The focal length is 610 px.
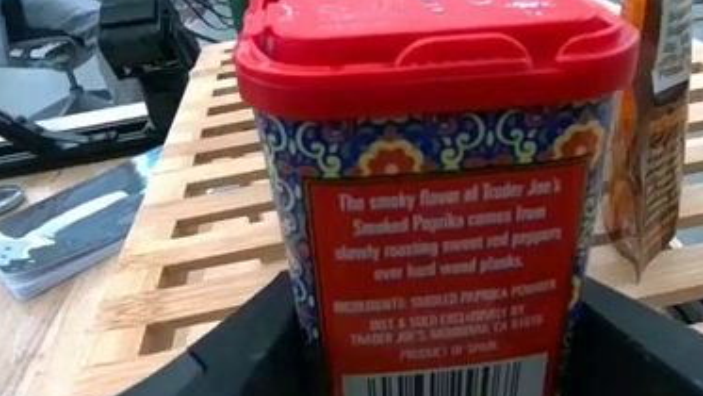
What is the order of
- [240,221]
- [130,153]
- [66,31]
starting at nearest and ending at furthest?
[240,221], [130,153], [66,31]

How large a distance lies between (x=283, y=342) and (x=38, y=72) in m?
2.93

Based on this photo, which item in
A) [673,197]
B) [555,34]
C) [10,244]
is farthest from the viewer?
[10,244]

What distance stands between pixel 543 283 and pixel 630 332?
0.042 ft

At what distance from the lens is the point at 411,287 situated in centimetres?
7.8

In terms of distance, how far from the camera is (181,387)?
0.212 feet

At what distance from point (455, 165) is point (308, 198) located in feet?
0.06

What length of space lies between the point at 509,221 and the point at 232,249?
12.5 cm

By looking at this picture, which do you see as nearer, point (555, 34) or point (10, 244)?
point (555, 34)

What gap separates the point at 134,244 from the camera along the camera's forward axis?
0.20 meters

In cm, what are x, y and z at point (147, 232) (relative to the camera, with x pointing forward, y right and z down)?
(20.5, -6.7, 1.2)

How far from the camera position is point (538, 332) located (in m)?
0.08

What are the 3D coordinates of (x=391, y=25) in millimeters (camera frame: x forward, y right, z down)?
(69, 5, -19)

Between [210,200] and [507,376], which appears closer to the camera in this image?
[507,376]

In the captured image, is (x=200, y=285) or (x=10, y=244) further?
(x=10, y=244)

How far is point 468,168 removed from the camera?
0.233ft

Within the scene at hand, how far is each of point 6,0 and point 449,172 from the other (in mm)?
2680

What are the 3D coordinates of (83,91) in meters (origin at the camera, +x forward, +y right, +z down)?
(2.665, -1.148, -0.458)

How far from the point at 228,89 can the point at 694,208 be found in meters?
0.23

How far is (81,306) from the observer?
0.47 meters

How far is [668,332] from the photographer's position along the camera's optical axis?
3.07 inches

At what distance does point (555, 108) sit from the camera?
0.226ft

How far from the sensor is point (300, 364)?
9.1cm
